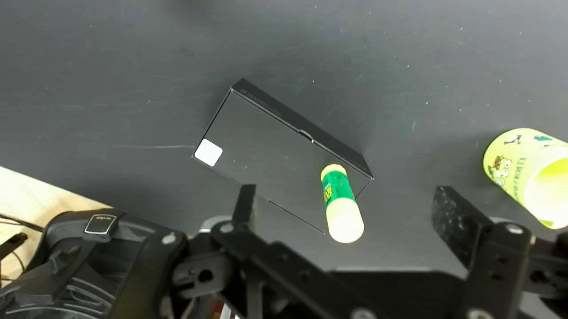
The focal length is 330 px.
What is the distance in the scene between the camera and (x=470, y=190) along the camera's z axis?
47.4cm

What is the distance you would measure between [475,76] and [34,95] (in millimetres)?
588

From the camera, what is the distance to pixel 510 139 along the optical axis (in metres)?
0.419

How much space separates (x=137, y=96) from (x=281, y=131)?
21.7 centimetres

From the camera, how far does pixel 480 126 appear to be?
436mm

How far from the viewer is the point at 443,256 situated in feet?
1.715

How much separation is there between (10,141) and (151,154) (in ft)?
0.686

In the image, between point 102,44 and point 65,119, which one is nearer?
point 102,44

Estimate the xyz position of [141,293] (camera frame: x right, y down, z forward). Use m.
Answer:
(-0.037, 0.034, 0.084)

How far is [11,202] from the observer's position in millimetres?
1425

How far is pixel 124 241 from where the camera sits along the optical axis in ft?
2.946

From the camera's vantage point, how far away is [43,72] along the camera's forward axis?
17.22 inches

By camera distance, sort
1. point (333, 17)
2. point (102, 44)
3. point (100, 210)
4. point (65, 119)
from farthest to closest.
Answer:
point (100, 210) → point (65, 119) → point (102, 44) → point (333, 17)

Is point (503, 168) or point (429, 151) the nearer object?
point (503, 168)

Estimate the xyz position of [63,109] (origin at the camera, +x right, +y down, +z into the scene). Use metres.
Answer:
(-0.311, -0.073, 0.457)

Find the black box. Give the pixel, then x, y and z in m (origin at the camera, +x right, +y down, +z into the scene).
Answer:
(266,146), at (-0.022, -0.017, 0.379)

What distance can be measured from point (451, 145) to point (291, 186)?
0.762ft

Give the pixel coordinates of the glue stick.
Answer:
(339, 195)

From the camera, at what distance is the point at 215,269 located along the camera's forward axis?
11.4 cm
